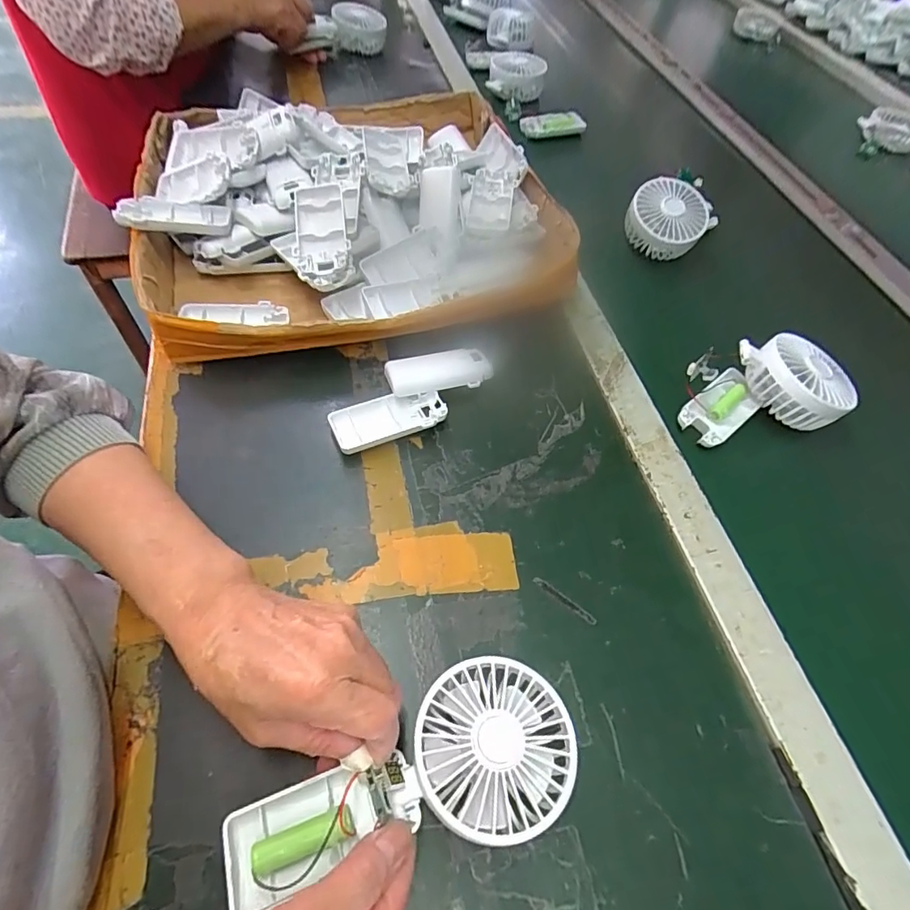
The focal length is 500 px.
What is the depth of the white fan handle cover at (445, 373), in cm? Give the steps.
Edge pixels: (386, 379), (491, 365)
True span ≈ 9.6 cm
Apparent span = √((491 - 386)² + (379 - 365)²) = 106 px
Distance from the camera = focal length · true span / apparent span = 500 · 9.6 / 106 = 45.3 cm
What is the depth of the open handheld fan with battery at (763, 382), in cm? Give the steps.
Edge pixels: (677, 419), (856, 390)
True span ≈ 16.4 cm
Apparent span = √((856 - 677)² + (419 - 390)²) = 181 px
Distance from the camera = focal length · true span / apparent span = 500 · 16.4 / 181 = 45.3 cm
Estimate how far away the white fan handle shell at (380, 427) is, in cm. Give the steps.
Edge pixels: (333, 435), (443, 400)
True span ≈ 9.8 cm
Apparent span = √((443 - 333)² + (435 - 400)²) = 115 px
Distance from the camera = focal length · true span / apparent span = 500 · 9.8 / 115 = 42.6 cm
